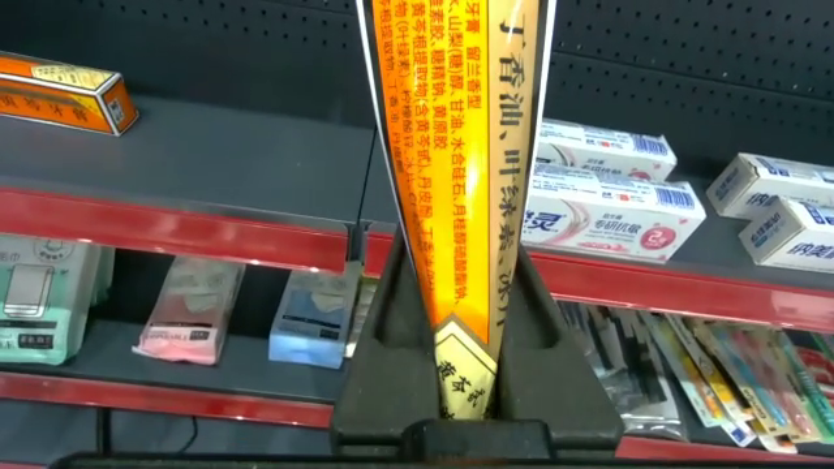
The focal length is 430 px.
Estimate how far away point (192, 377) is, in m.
0.676
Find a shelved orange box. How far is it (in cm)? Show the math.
Position in the image: (59, 89)
Edge pixels: (61, 124), (72, 65)
Size in the image = sqrt((72 - 61)^2 + (124 - 65)^2) = 60 px
Physical size: about 5.6 cm
Distance = focal length * physical size / size in the image = 430 * 5.6 / 60 = 40.1 cm
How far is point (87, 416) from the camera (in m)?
0.973
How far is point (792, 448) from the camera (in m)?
0.715
